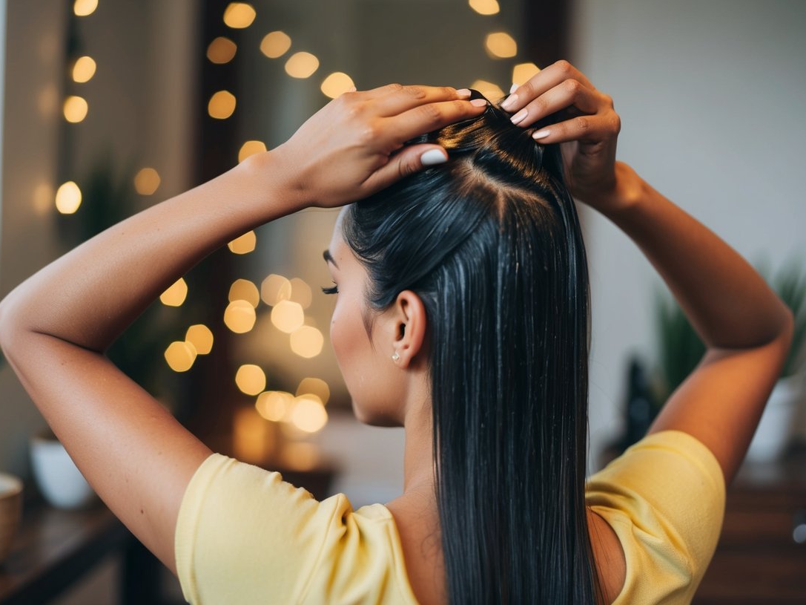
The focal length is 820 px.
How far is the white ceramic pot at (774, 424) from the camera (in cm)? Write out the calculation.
Endpoints: (797, 376), (762, 463)
True size ~ 26.9 cm
Size in pixels = sqrt((797 - 762)**2 + (463 - 376)**2) = 94 px
Depth = focal length * true size / size in pixels = 820 * 26.9 / 94 = 234.7 cm
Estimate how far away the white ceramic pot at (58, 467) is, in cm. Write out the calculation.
Endpoints: (32, 439), (79, 508)
True size ~ 18.6 cm
Size in pixels = sqrt((79 - 32)**2 + (508 - 439)**2) = 83 px
Depth = focal length * true size / size in pixels = 820 * 18.6 / 83 = 183.8 cm
